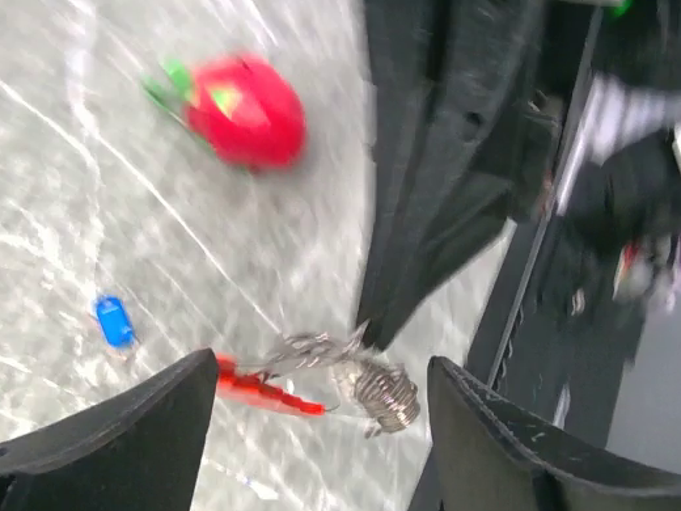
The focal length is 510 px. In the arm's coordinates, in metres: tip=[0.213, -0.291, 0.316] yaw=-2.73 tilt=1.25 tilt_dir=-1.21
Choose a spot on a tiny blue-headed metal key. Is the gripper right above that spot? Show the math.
Tiny blue-headed metal key: at (119, 333)
Going straight down, the gripper lands at: (276, 450)
Gap right in the image ~ -0.137 m
Gap up in the image ~ 0.090 m
Image right, in the arm's axes = (cos(yaw), sin(yaw)) = (cos(-2.73), sin(-2.73)) = (-0.916, -0.400)
Image up, in the arm's axes = (-sin(yaw), cos(yaw)) = (0.400, -0.916)
Move = gap right * image right + gap up * image up = -0.137 * (-0.916, -0.400) + 0.090 * (0.400, -0.916) = (0.161, -0.028) m
Goal = tip + move = (0.213, -0.291) + (0.161, -0.028) = (0.374, -0.319) m
Length of the move = sqrt(0.161**2 + (-0.028)**2) = 0.163 m
Lined up (within 0.02 m)? 0.163 >= 0.02, so no
